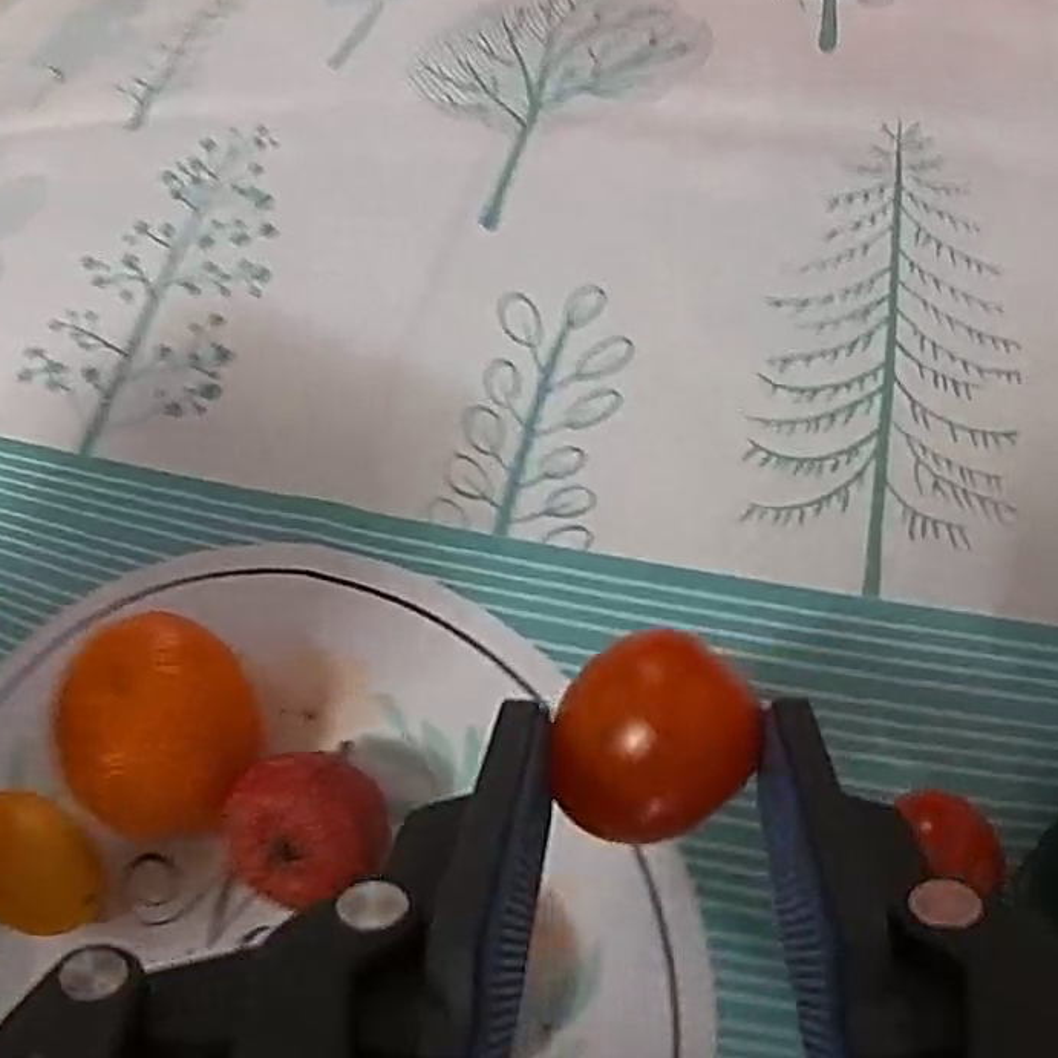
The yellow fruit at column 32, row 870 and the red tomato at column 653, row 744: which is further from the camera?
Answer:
The more distant is the yellow fruit.
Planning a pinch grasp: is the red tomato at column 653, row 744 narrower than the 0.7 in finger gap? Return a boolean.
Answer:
False
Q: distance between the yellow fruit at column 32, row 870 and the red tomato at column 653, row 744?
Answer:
About 14.0 cm, straight-line.
